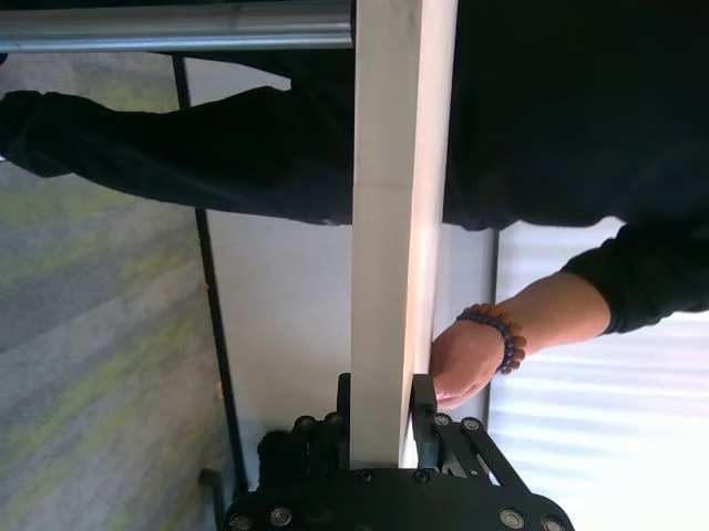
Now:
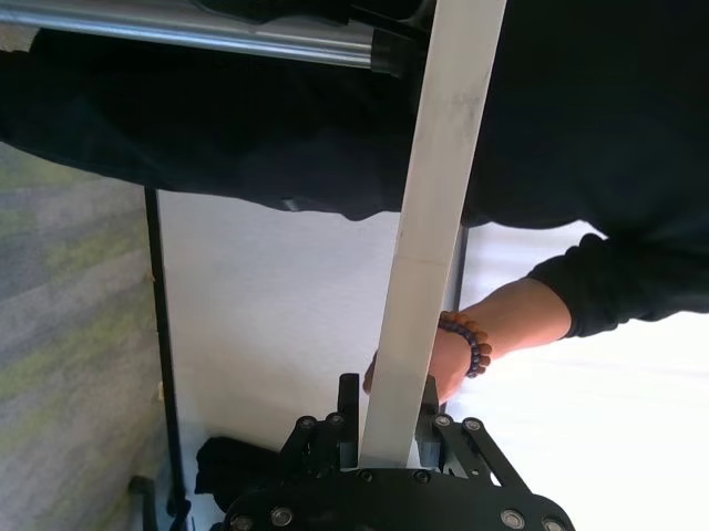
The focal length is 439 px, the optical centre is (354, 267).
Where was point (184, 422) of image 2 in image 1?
[243, 418]
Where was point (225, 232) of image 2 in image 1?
[269, 239]
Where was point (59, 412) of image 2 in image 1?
[137, 410]
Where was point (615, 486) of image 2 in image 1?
[668, 462]
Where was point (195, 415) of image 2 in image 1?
[252, 412]
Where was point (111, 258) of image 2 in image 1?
[170, 270]
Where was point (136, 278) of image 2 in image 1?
[192, 286]
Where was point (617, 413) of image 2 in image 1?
[664, 388]
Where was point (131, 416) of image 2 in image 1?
[196, 414]
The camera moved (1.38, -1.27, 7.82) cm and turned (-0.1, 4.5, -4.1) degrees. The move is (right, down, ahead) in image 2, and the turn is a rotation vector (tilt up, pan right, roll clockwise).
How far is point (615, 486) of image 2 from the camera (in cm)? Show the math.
Same point in image 1: (668, 462)
Lens distortion: small
Corrected for the turn = (668, 462) rotated by (0.1, -4.5, 4.1) degrees = (605, 471)
Disparity in y = 471 - 486 = -15 px
Pixels from centre = 471 - 267 = 204 px
Depth = (focal length * move down - pixels from centre * move ahead) / disparity = (439 * (-1.27) - 204 * 7.82) / (-15) = (-557.53 - 1595.28) / (-15) = -2152.81 / (-15) = 143.5 cm
